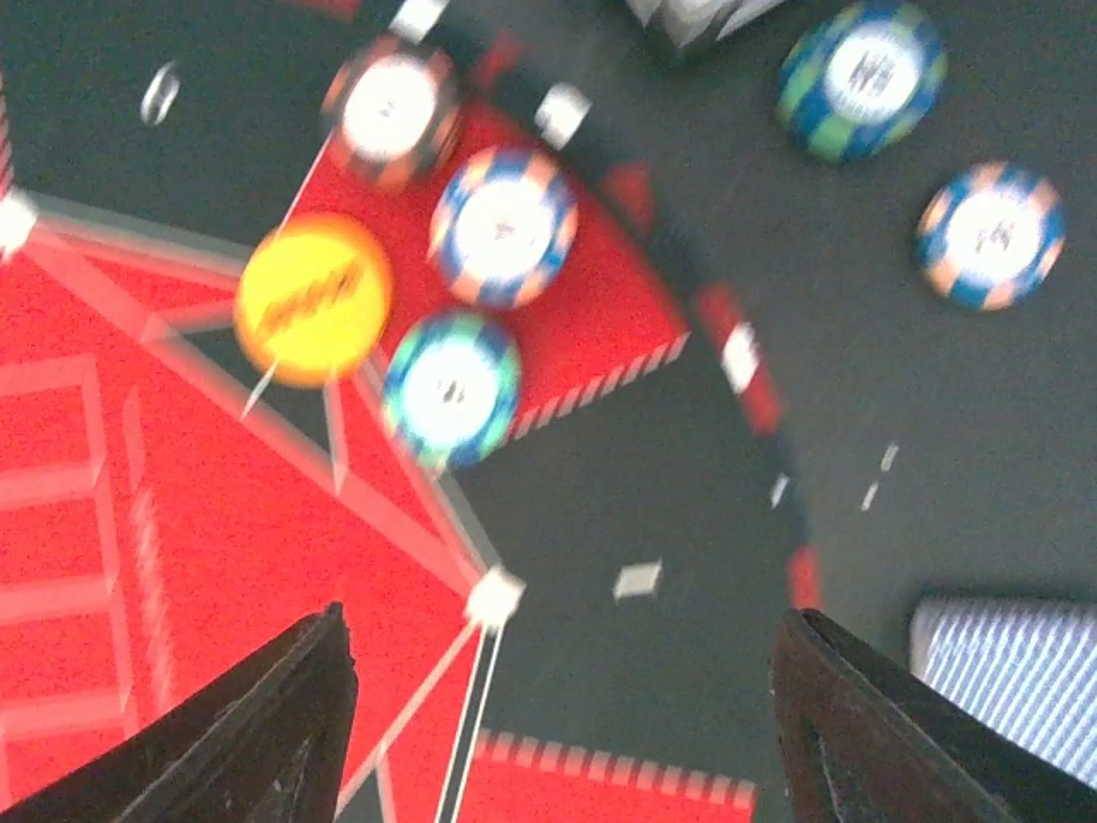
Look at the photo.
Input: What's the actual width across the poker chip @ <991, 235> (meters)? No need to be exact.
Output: A grasp on the poker chip @ <991, 235> requires a jaw opening of about 0.04 metres.
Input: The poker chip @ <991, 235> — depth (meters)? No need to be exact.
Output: Measured from the camera, the poker chip @ <991, 235> is 0.20 metres away.
